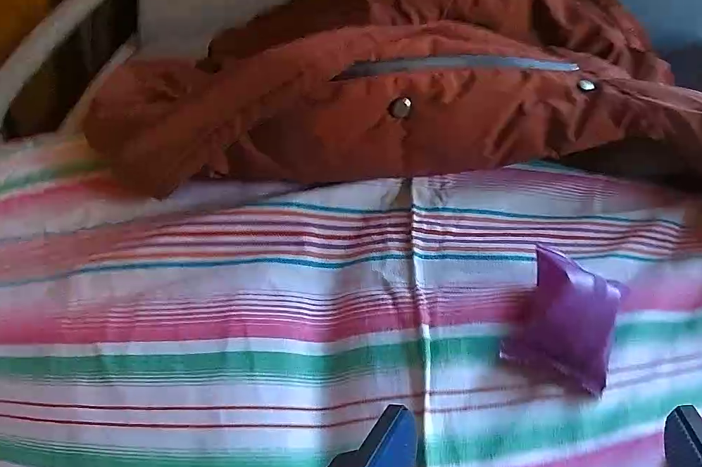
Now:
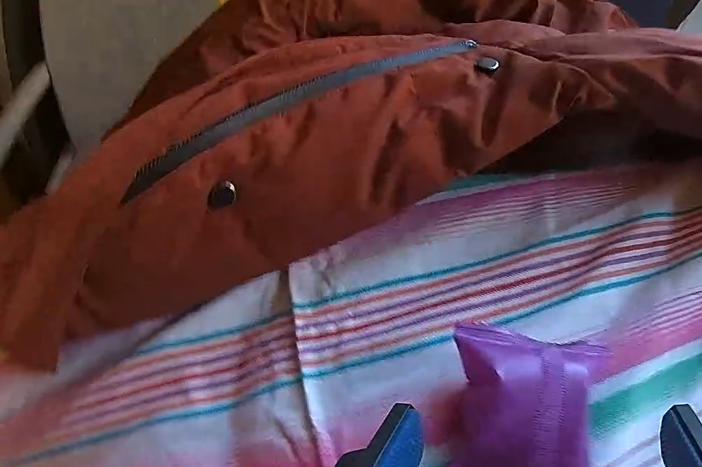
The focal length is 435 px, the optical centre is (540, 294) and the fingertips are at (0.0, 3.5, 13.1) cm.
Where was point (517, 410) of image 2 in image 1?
[575, 302]
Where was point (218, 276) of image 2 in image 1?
[362, 167]
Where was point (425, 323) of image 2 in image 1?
[506, 243]
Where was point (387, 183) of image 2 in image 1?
[506, 142]
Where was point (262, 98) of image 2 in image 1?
[443, 53]
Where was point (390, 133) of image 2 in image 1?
[517, 109]
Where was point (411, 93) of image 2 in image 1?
[536, 88]
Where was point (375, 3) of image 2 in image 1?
[501, 11]
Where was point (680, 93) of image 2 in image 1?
out of view
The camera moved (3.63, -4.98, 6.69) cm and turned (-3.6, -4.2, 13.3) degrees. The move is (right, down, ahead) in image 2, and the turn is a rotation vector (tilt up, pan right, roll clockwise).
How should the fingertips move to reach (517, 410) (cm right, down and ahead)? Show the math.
Match in image 1: (575, 302)
Lens distortion: small
Corrected for the turn = (575, 302) rotated by (3.6, 4.2, -13.3) degrees = (605, 263)
Parallax in y = 263 − 410 = -147 px
Pixels from centre = 263 − 294 = -31 px
Depth = (focal length × move down − pixels from centre × move ahead) ÷ parallax = (435 × (-4.98) − (-31) × 6.69) ÷ (-147) = (-2166.3 − (-207.39)) ÷ (-147) = -1958.91 ÷ (-147) = 13.3 cm
Right of the camera = (x − centre x) × depth ÷ focal length = (517 − 540) × 13.3 ÷ 435 = -0.7 cm
Down from the camera = (y − centre y) × depth ÷ focal length = (410 − 294) × 13.3 ÷ 435 = 3.5 cm
From the fingertips = (right, down, depth) − fingertips = (-0.7, 3.5, 13.3) − (0.0, 3.5, 13.1) = (-0.7, 0.0, 0.2) cm
Between the fingers? yes
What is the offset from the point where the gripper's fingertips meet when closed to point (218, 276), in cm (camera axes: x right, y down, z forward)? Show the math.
Match in image 1: (362, 167)
Lens distortion: too large to triangulate
Depth by eye ≈ 13.4 cm
Right of the camera ≈ -12.5 cm
Down from the camera ≈ -0.7 cm
From the fingertips = (right, down, depth) − fingertips = (-12.5, -0.7, 13.4) − (0.0, 3.5, 13.1) = (-12.5, -4.2, 0.3) cm
Between the fingers? no
